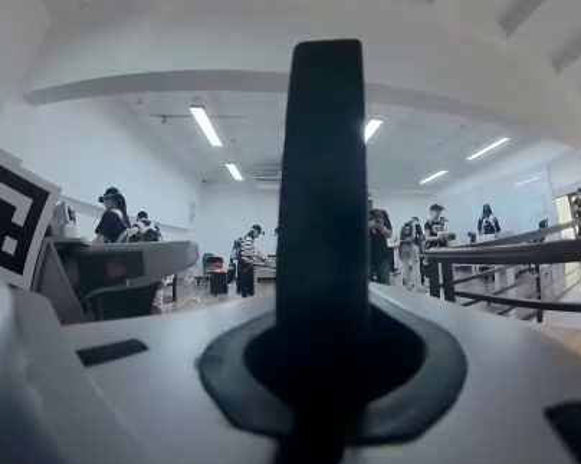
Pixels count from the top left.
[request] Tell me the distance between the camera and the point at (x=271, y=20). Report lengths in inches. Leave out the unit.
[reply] 45.6
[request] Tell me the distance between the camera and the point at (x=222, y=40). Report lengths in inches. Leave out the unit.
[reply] 45.3
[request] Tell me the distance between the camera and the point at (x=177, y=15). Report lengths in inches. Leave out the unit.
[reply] 45.5
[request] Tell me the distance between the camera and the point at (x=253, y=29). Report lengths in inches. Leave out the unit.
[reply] 45.5
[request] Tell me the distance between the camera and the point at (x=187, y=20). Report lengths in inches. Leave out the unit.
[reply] 45.4
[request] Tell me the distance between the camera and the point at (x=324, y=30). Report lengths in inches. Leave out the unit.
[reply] 45.7
